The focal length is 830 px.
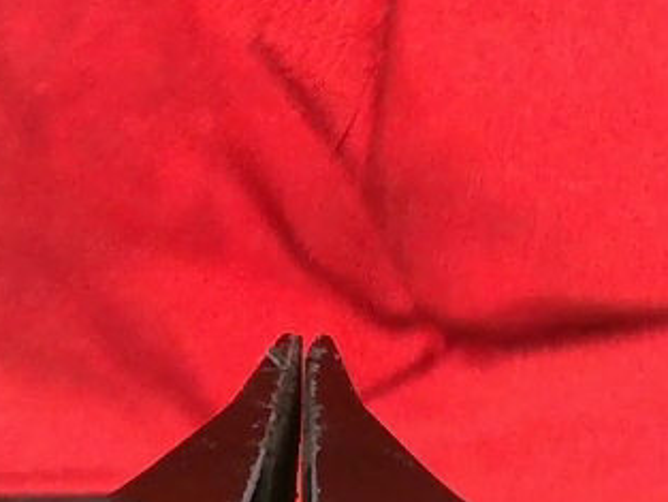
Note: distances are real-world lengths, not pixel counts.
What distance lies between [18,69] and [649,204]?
0.420 ft

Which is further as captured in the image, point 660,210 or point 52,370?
point 52,370

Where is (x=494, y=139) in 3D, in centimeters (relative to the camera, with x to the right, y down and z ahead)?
(3.1, -2.2, 16.3)

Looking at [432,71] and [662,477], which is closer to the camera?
[432,71]

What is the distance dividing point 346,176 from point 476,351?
4.9 cm

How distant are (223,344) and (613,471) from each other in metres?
0.10

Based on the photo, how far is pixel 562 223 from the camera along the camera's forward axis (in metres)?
0.17

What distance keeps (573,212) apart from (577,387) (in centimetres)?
4.2

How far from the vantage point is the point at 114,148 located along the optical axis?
168mm

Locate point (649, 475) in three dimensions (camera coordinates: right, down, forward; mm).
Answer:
(75, 53, 196)

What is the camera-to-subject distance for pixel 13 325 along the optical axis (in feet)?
0.61

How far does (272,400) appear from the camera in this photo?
0.12 m

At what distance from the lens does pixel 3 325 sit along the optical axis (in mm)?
185

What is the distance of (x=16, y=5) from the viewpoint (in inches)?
6.20

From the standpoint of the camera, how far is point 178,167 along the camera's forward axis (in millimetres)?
169

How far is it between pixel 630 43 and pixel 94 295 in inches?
4.77

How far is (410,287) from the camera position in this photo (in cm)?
17.7

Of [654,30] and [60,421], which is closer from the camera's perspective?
[654,30]

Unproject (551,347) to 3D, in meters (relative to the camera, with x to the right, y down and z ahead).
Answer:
(0.047, 0.021, 0.180)

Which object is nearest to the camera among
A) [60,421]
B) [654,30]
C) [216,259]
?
[654,30]

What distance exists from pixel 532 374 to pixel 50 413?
0.11 m

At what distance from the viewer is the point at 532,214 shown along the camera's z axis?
17.0 cm

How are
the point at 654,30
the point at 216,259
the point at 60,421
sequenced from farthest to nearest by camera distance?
the point at 60,421, the point at 216,259, the point at 654,30
